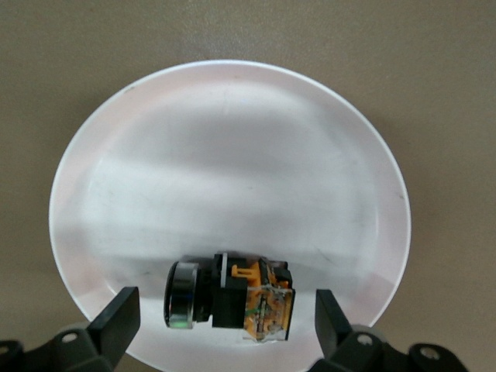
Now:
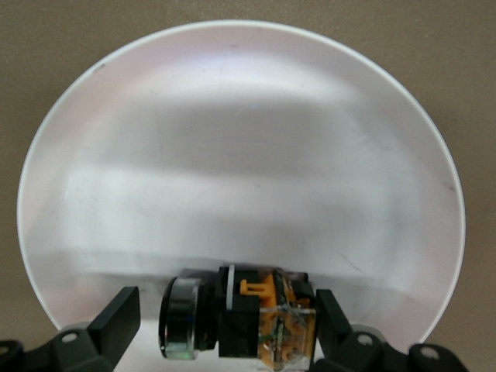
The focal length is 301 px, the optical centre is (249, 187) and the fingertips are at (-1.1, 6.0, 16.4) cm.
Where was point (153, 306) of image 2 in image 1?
[156, 287]
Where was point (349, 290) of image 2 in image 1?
[321, 276]
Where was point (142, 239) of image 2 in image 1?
[150, 227]
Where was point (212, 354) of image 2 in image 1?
[207, 325]
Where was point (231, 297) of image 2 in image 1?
[224, 277]
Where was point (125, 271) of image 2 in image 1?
[134, 255]
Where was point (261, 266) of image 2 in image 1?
[249, 254]
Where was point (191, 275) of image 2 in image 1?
[190, 260]
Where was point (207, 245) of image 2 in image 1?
[204, 234]
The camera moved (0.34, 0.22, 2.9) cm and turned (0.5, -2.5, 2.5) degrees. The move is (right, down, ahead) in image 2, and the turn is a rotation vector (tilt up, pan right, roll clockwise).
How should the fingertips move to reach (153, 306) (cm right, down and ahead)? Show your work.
In image 1: (156, 287)
Lens distortion: small
With the camera's turn undone = (156, 287) rotated by (-0.5, 2.5, -2.5) degrees = (174, 292)
Parallax in x = 174 - 153 = 21 px
Pixels from centre = 174 - 249 = -75 px
Depth = (focal length * move right - pixels from centre * move ahead) / parallax = (301 * 0.34 - (-75) * 2.9) / 21 = (102.34 - (-217.5)) / 21 = 319.84 / 21 = 15.2 cm
Right of the camera = (x - centre x) * depth / focal length = (153 - 249) * 15.2 / 301 = -4.8 cm
Down from the camera = (y - centre y) * depth / focal length = (306 - 187) * 15.2 / 301 = 6.0 cm
Offset = (right, down, depth) - fingertips = (-4.8, 6.0, 15.2) - (-1.1, 6.0, 16.4) = (-3.7, 0.0, -1.2) cm
If I closed now, would that point be between the fingertips? maybe
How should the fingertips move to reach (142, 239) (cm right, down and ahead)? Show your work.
In image 1: (150, 227)
Lens distortion: small
With the camera's turn undone = (150, 227) rotated by (-0.5, 2.5, -2.5) degrees = (166, 233)
Parallax in x = 166 - 142 = 24 px
Pixels from centre = 166 - 249 = -83 px
Depth = (focal length * move right - pixels from centre * move ahead) / parallax = (301 * 0.34 - (-83) * 2.9) / 24 = (102.34 - (-240.7)) / 24 = 343.04 / 24 = 14.3 cm
Right of the camera = (x - centre x) * depth / focal length = (142 - 249) * 14.3 / 301 = -5.1 cm
Down from the camera = (y - centre y) * depth / focal length = (239 - 187) * 14.3 / 301 = 2.5 cm
Offset = (right, down, depth) - fingertips = (-5.1, 2.5, 14.3) - (-1.1, 6.0, 16.4) = (-4.0, -3.5, -2.1) cm
If I closed now, would that point be between the fingertips? no
